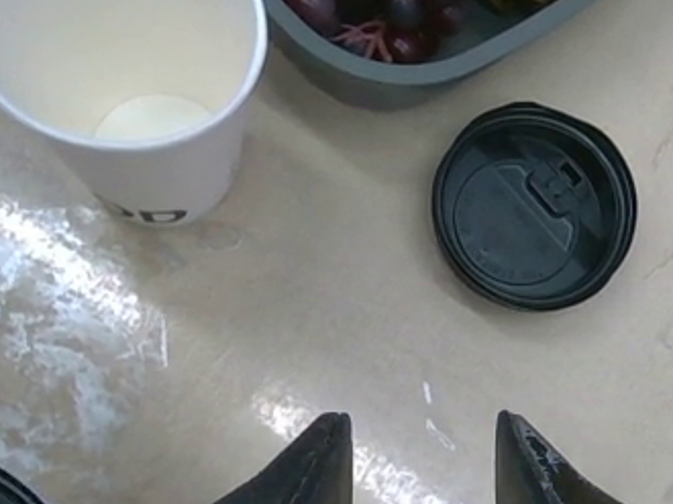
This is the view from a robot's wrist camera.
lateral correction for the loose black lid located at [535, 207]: right
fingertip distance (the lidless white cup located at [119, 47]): 24.2 centimeters
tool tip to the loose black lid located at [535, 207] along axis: 19.6 centimeters
